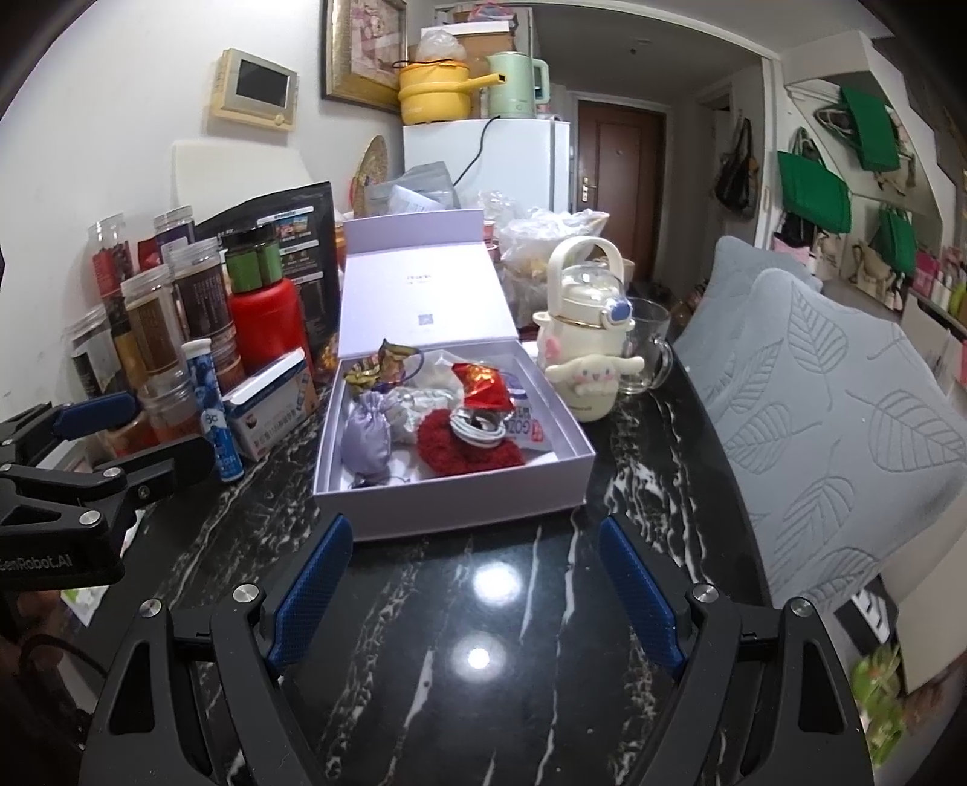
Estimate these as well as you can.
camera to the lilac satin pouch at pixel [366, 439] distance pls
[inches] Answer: 12.6 inches or so.
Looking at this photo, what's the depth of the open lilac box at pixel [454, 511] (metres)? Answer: Approximately 0.284 metres.
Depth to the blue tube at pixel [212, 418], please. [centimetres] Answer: Estimated at 30.3 centimetres.
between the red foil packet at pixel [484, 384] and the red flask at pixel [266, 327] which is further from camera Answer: The red flask, by depth.
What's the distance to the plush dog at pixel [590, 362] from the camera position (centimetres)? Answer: Somewhere near 34.0 centimetres.
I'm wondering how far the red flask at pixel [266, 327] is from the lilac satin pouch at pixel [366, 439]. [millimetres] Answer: I get 209 millimetres.
